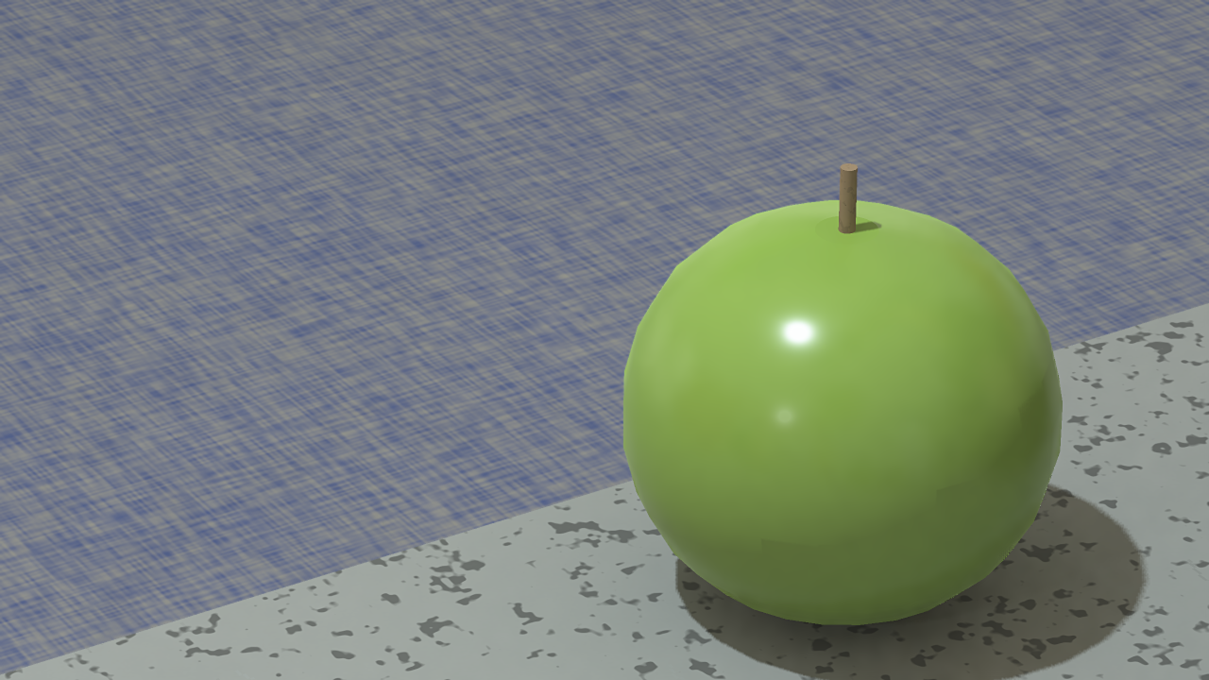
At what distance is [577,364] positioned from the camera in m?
2.34

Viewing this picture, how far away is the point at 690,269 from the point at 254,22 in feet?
6.58

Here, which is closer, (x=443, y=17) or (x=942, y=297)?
(x=942, y=297)

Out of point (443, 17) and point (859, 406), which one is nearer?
point (859, 406)

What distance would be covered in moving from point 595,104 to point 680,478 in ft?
6.26

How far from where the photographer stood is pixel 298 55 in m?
2.66

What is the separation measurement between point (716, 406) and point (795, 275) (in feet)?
0.07

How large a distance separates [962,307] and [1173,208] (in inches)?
71.47

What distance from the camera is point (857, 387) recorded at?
690mm

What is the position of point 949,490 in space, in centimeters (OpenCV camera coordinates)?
(4.9, 2.2, 69.5)

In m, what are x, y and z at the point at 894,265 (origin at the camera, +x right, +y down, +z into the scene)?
(0.042, -0.011, 0.701)

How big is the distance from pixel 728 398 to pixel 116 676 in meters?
0.10

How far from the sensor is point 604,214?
2488 millimetres

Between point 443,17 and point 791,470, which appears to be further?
point 443,17

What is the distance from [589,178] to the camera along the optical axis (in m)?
2.52

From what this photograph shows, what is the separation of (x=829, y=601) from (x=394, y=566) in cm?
7.4

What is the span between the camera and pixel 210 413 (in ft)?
7.54

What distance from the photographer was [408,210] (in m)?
2.49

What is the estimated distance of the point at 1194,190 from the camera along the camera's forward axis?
251.6 centimetres

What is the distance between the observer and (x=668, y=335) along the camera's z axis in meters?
0.71

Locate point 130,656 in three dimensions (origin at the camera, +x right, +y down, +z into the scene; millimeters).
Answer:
(-70, 47, 717)
